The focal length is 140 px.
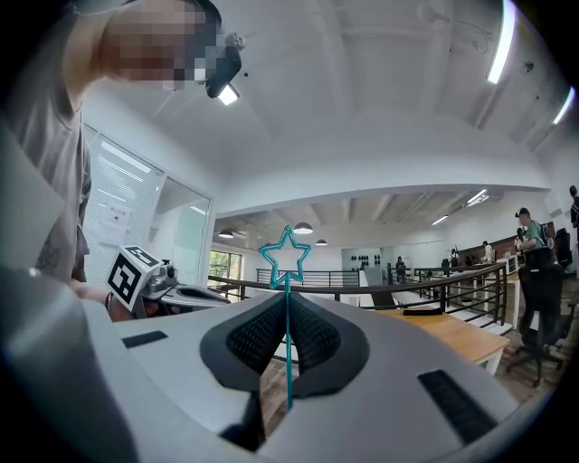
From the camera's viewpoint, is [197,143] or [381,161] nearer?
[381,161]

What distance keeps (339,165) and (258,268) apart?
21.540 feet

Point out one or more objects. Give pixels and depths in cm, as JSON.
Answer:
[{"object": "teal star stick", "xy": [287, 255], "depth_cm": 667.5}]

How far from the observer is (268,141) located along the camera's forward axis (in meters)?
2.38

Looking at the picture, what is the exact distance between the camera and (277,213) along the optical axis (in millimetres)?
5605

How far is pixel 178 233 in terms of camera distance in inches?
66.73

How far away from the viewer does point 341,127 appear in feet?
6.09

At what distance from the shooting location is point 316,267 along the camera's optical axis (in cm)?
625.7

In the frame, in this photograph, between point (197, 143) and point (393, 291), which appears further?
point (197, 143)

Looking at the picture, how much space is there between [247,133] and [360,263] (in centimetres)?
689.7

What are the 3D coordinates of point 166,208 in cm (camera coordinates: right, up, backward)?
(-175.1, 28.6, -153.6)

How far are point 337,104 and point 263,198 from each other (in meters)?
1.99

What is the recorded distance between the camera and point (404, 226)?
5297 millimetres

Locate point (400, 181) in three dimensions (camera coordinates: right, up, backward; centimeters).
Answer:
(130.6, 56.3, -132.1)

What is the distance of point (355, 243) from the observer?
19.724 feet

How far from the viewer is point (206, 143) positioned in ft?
6.92

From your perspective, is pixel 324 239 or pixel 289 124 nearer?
pixel 289 124

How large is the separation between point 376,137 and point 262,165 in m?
1.86
